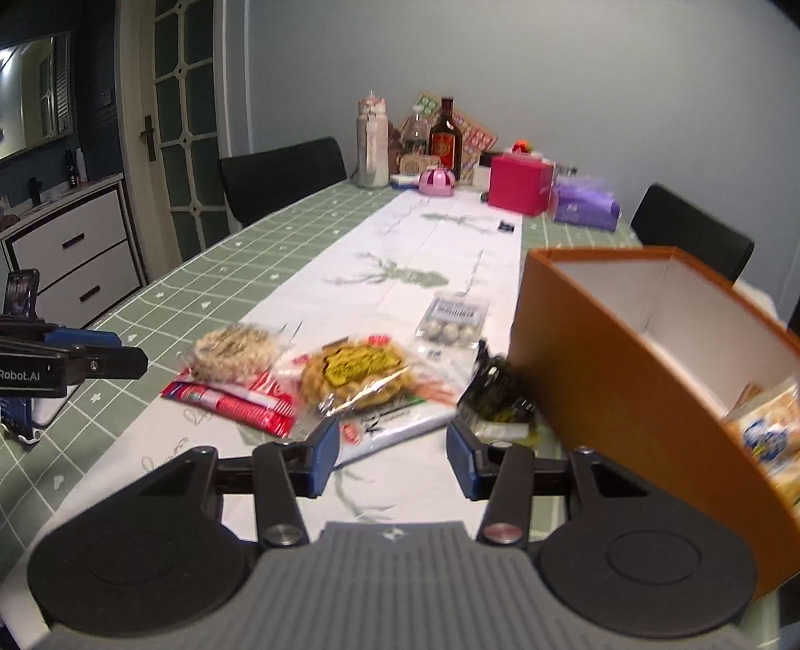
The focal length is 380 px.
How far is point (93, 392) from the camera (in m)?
0.293
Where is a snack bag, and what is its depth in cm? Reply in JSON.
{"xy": [387, 398], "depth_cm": 28.1}
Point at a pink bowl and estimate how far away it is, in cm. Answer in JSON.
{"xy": [437, 181], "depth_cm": 82.6}
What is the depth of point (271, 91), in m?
1.052
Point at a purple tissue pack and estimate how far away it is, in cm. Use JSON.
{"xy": [581, 206], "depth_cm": 69.7}
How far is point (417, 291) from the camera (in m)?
0.460
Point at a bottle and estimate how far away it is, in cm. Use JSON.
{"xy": [445, 136], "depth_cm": 95.5}
